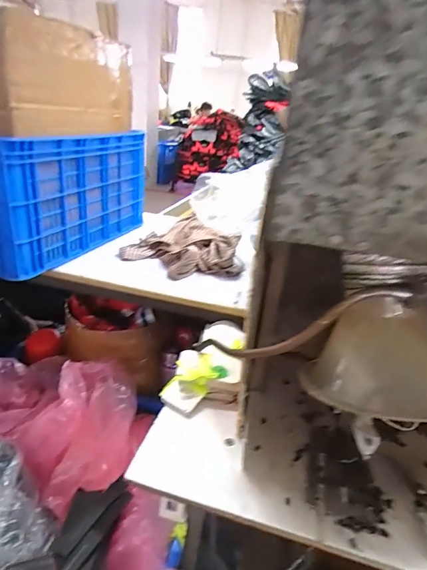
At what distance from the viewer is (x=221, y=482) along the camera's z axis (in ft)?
1.76

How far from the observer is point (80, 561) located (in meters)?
0.64

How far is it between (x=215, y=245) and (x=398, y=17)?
76.1cm

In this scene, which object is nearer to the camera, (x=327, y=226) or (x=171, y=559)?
(x=327, y=226)

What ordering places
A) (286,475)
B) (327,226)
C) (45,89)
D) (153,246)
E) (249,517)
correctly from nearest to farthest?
1. (327,226)
2. (249,517)
3. (286,475)
4. (45,89)
5. (153,246)

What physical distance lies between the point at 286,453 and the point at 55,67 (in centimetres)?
85.5

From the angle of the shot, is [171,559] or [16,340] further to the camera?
[16,340]

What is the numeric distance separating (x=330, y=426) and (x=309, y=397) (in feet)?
0.22

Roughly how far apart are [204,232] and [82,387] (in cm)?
52.6

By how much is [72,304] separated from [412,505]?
3.241 feet

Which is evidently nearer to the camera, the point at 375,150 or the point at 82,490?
the point at 375,150

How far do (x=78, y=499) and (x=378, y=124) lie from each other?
893 mm

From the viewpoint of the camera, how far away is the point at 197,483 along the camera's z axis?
1.745 ft

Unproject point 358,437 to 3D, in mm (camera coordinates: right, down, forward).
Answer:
(187, 197, 477)

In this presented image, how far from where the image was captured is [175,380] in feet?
2.22

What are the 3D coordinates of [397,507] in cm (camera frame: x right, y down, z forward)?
(26.0, 31.3, 52.3)

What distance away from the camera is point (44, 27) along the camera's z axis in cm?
73.3

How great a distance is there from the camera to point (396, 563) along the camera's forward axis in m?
0.46

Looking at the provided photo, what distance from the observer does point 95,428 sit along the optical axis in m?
0.85

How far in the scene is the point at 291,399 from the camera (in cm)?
70.3

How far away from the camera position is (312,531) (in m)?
0.48

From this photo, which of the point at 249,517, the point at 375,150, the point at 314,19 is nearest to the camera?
the point at 314,19

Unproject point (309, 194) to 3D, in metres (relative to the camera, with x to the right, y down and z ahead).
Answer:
(0.090, -0.085, 0.345)
